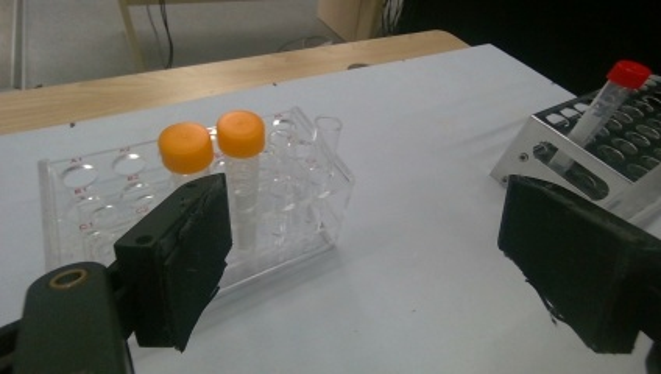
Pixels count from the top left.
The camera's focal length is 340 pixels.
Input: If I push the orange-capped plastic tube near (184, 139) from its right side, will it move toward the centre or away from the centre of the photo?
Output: away from the centre
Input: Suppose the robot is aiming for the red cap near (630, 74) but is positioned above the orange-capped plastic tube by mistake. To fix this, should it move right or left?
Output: right
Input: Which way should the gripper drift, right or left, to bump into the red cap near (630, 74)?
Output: right
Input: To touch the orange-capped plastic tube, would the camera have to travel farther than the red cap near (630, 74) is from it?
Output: no
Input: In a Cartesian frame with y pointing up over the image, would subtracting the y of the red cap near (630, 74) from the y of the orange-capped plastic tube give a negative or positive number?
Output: negative
